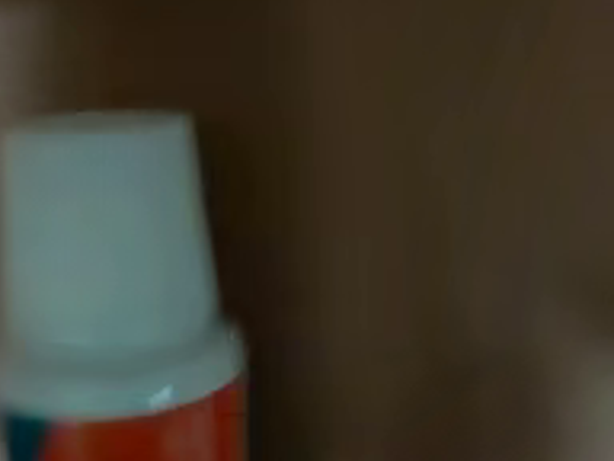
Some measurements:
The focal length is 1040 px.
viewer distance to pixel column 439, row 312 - 10.0 centimetres
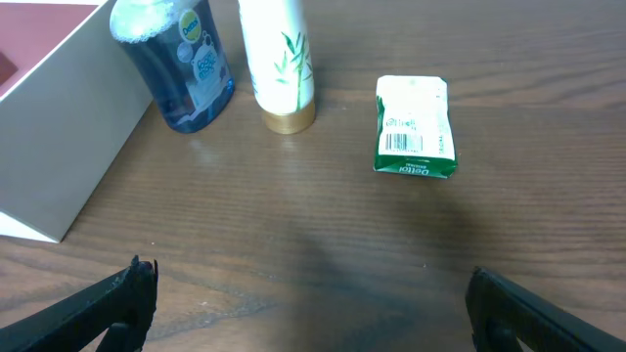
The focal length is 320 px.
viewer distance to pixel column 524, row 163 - 23.9 centimetres
